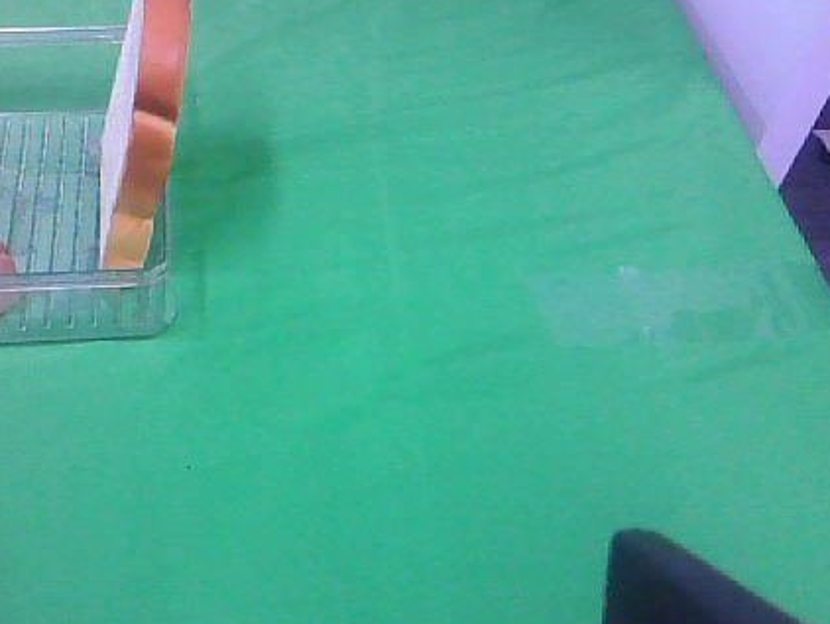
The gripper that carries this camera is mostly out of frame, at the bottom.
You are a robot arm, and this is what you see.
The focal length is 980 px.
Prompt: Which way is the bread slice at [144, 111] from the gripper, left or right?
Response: Left

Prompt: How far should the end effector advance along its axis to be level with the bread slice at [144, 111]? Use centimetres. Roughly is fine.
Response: 31cm

